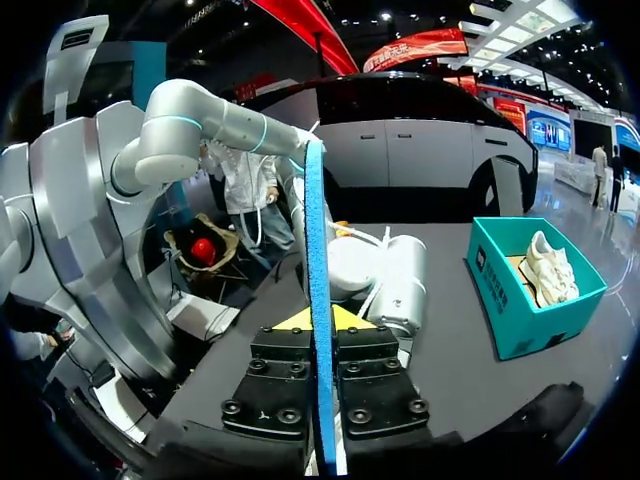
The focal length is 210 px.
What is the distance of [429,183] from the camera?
7.165ft

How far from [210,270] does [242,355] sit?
142.3cm

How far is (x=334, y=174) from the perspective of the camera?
8.232 feet

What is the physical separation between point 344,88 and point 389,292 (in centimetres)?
250.6

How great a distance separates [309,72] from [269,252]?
16.845 feet

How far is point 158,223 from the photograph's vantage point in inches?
64.95

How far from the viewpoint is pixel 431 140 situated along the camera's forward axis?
195.7 centimetres

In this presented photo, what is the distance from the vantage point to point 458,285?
0.464 m

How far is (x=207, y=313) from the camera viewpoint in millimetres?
807

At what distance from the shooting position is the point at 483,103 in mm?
1546

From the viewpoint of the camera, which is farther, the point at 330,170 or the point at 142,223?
the point at 330,170

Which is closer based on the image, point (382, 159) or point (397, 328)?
point (397, 328)

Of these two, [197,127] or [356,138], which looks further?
[356,138]

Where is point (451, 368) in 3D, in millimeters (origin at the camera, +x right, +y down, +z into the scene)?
(237, 253, 274)

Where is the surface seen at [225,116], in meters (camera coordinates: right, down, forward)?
(-0.187, -0.220, 0.336)

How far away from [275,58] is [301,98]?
3986 millimetres

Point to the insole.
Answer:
(317, 221)

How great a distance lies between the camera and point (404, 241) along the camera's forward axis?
0.394 m
